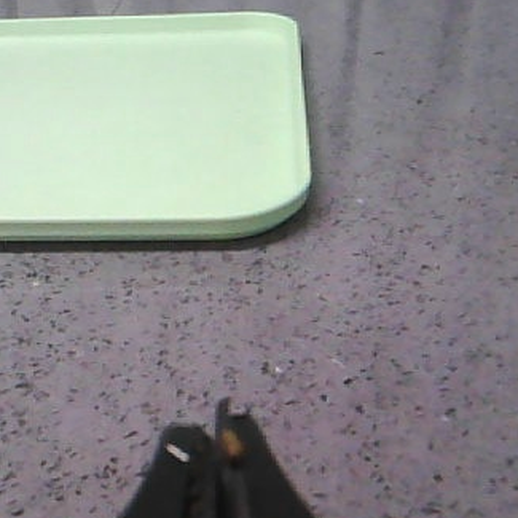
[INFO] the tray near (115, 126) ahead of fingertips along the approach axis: 28.2 cm
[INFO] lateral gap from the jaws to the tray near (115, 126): left 4.5 cm
